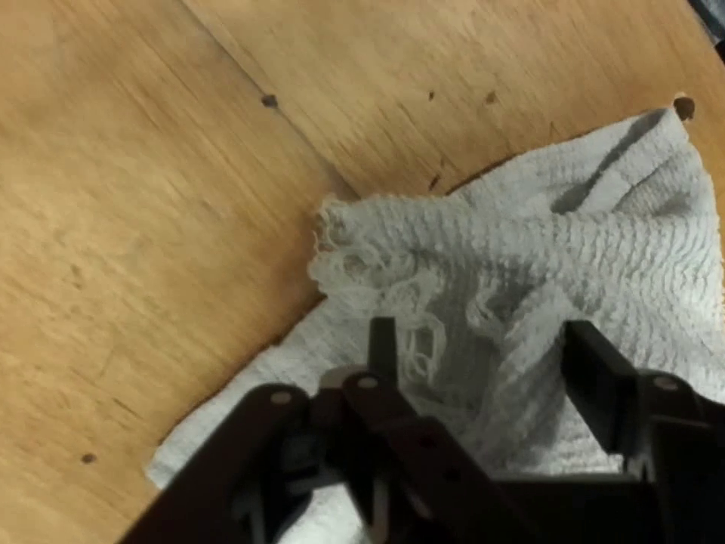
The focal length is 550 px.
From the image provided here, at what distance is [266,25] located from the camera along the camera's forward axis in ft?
0.586

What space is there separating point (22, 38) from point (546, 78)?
0.170 m

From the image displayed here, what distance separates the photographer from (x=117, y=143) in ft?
0.594

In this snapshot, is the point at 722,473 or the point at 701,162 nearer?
the point at 722,473

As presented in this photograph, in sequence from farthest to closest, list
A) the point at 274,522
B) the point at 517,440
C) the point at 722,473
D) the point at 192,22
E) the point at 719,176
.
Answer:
the point at 719,176 > the point at 192,22 > the point at 517,440 > the point at 274,522 > the point at 722,473

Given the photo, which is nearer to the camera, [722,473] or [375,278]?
[722,473]

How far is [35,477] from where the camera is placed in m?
0.204

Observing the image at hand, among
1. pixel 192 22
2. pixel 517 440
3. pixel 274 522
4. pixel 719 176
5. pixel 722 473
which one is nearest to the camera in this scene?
pixel 722 473

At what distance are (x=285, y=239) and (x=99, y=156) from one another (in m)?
0.064

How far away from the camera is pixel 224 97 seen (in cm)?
18.2

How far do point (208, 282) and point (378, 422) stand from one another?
10.9 cm

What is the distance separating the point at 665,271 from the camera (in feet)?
0.581

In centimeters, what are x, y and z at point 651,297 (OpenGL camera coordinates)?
(9.3, -0.8, -17.5)

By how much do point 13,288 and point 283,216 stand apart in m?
0.092

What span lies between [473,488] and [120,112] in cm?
15.8

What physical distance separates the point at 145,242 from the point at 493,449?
130 mm

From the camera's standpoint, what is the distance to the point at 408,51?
7.36 inches

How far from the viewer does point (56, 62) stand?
6.83 inches

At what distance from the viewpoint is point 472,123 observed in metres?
0.196

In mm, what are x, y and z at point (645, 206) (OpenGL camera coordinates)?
(100, 23, -192)

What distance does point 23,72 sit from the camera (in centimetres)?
17.3

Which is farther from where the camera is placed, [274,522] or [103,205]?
[103,205]

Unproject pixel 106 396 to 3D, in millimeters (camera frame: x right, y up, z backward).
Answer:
(-91, -44, -200)
